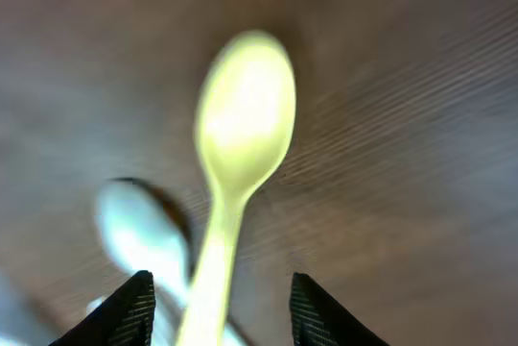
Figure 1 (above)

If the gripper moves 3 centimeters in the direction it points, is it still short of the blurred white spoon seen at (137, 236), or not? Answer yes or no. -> Yes
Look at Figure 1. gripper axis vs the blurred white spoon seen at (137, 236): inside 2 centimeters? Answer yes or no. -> No
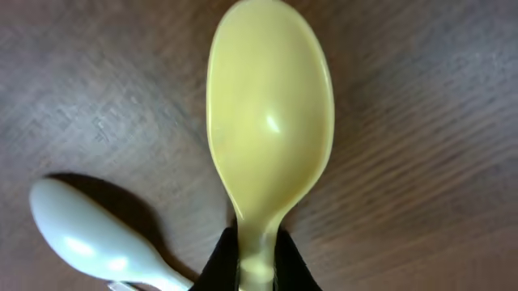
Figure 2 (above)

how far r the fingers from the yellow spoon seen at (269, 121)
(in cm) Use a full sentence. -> From the fingertips, the distance to the yellow spoon seen at (269, 121) comes to 4.7 centimeters.
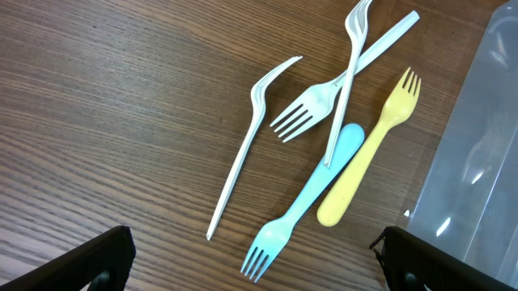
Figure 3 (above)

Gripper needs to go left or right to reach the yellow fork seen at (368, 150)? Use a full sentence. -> Horizontally, the yellow fork seen at (368, 150) is offset from the gripper to the right.
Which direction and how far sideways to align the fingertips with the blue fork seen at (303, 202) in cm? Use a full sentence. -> The lateral shift required before the jaws line up with the blue fork seen at (303, 202) is 3.8 centimeters right.
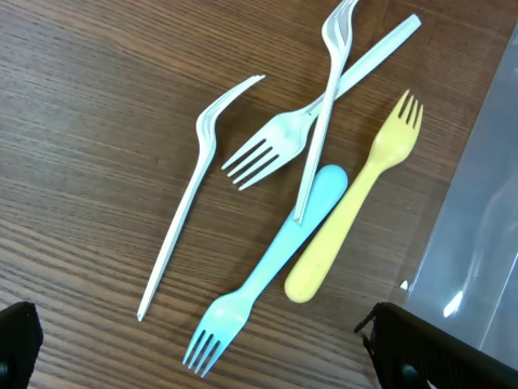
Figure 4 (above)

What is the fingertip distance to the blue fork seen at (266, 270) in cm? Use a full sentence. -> The straight-line distance between the gripper tips and the blue fork seen at (266, 270) is 13.4 centimeters.
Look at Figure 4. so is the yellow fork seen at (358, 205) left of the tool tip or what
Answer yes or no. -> No
